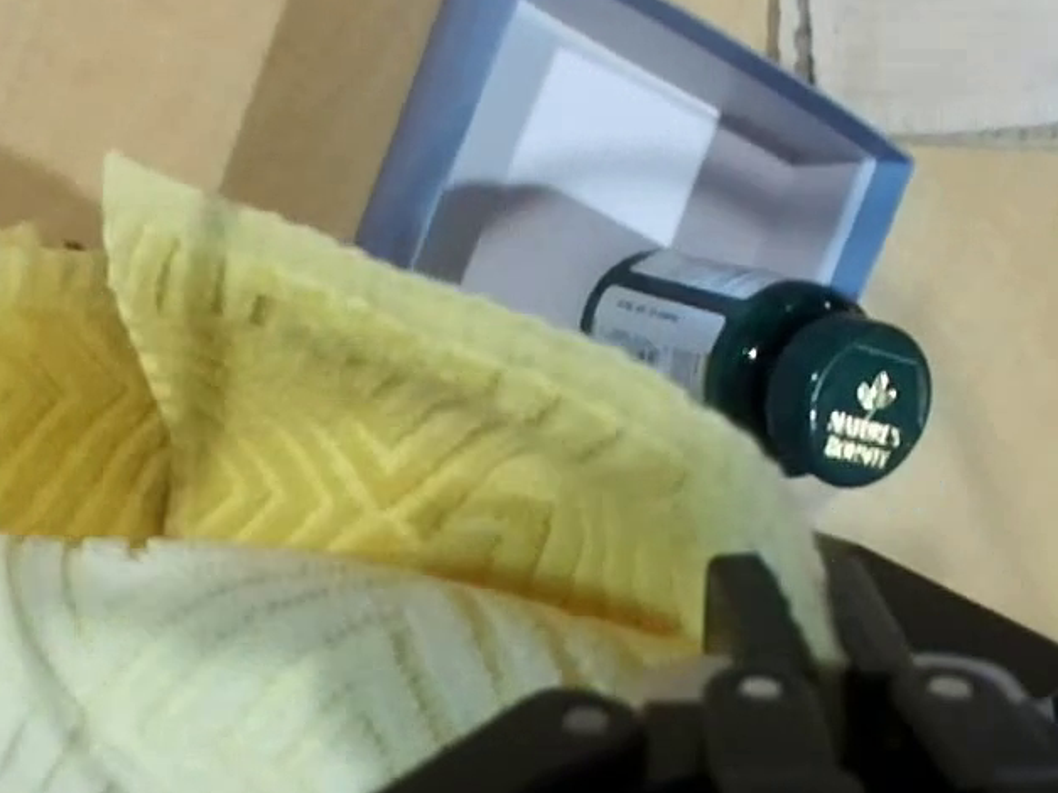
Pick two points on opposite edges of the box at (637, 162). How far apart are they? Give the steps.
Real size ≈ 13.4 cm
Endpoints: (415, 79), (878, 253)
Size in the image = sqrt((878 - 415)^2 + (253 - 79)^2) = 495 px
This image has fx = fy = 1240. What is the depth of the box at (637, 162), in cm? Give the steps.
Distance from the camera = focal length * real size / size in the image = 1240 * 13.4 / 495 = 33.6 cm
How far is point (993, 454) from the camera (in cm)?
46.1
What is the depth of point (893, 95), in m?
0.39
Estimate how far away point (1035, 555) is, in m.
0.49
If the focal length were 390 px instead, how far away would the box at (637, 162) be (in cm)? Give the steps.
Distance from the camera = focal length * real size / size in the image = 390 * 13.4 / 495 = 10.6 cm
